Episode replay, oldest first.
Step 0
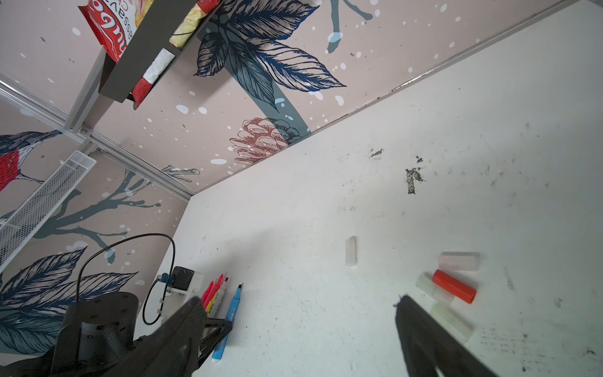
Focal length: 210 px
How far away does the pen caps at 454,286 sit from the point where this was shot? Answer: about 23.1 centimetres
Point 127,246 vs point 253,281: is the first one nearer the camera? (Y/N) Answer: N
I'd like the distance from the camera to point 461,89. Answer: about 36.5 centimetres
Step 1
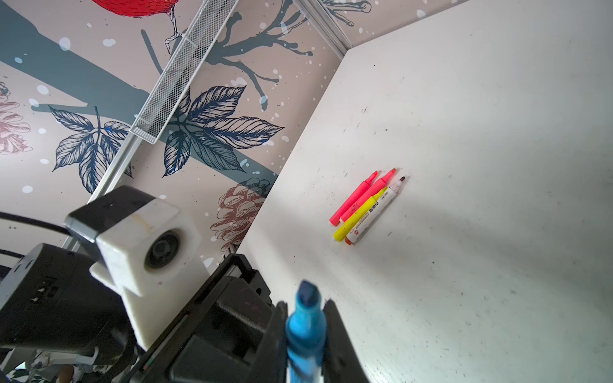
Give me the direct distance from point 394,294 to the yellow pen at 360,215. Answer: about 11.8 centimetres
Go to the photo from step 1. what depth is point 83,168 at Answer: about 51.8 centimetres
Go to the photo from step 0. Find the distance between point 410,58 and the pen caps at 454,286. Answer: about 42.1 centimetres
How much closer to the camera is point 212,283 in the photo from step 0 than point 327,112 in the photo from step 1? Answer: 11.2 centimetres
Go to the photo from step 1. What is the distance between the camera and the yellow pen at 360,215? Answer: about 35.4 centimetres
